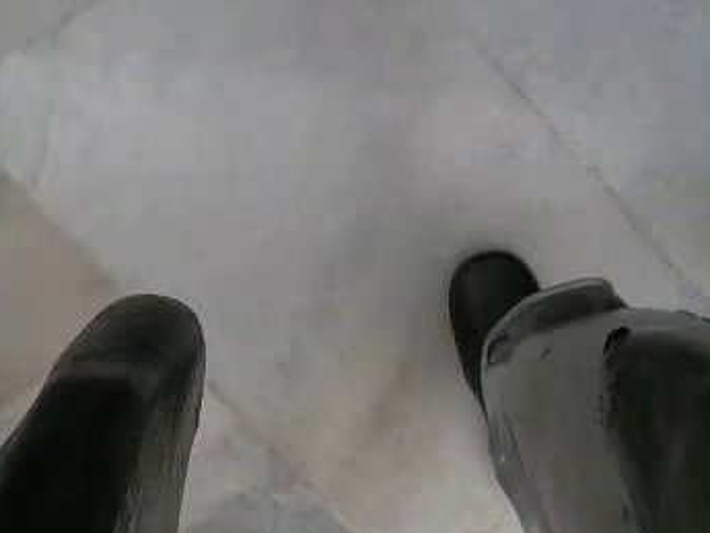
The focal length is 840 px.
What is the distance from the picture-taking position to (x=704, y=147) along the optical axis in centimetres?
61.4

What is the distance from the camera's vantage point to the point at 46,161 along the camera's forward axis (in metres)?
0.632

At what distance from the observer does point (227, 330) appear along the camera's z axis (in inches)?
25.26

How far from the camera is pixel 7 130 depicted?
0.629 metres

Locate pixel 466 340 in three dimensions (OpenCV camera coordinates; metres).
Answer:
(0.080, 0.053, 0.604)

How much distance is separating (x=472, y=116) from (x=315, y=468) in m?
0.293

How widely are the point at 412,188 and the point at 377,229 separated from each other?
40 mm

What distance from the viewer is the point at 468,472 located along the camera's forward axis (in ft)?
2.126

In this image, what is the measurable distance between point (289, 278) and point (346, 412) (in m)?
0.112

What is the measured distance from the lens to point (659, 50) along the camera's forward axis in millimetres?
607

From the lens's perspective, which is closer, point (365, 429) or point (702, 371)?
point (702, 371)

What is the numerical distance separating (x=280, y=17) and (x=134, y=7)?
10.9 cm

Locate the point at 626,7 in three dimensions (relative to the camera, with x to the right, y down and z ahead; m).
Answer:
(0.195, -0.186, 0.604)

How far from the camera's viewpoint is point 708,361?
0.087 meters

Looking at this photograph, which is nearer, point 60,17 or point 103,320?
point 103,320

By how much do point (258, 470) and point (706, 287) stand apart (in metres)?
0.367

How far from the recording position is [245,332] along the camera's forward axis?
2.104 feet

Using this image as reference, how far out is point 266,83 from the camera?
61.9cm

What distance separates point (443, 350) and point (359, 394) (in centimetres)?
7.2

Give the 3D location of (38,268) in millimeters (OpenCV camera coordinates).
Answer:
(-245, 2, 643)

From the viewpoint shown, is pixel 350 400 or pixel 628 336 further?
pixel 350 400
